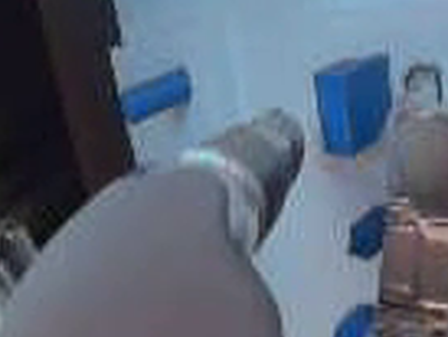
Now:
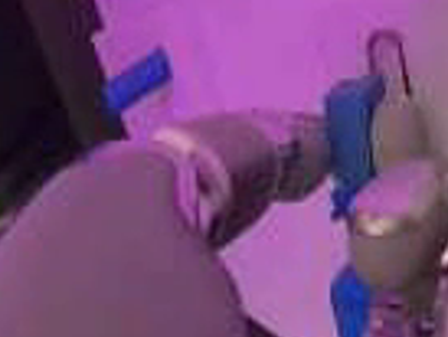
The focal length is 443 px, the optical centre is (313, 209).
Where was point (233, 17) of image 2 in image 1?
[266, 42]
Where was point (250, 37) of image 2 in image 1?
[281, 63]
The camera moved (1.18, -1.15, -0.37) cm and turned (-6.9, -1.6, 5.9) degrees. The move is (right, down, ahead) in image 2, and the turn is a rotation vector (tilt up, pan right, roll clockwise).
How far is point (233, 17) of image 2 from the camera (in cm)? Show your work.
In image 1: (266, 42)
Lens distortion: too large to triangulate
Depth ≈ 17.9 cm
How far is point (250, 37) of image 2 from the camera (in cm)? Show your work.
In image 1: (281, 63)
Lens distortion: too large to triangulate
Depth ≈ 17.7 cm
